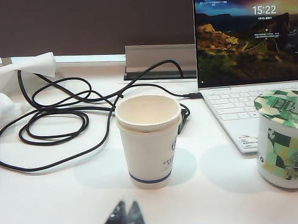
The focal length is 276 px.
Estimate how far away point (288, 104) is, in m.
0.311
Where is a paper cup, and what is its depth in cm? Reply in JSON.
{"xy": [148, 140], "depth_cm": 28.4}
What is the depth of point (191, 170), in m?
0.355
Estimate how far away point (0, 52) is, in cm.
72.0
